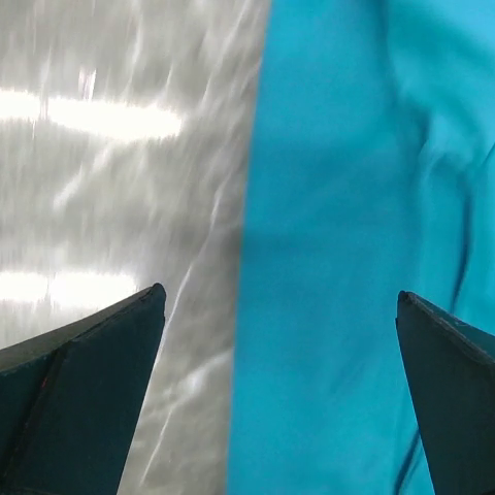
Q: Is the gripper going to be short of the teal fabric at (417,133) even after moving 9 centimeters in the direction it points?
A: Yep.
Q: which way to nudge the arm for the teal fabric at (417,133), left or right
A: Looks like right.
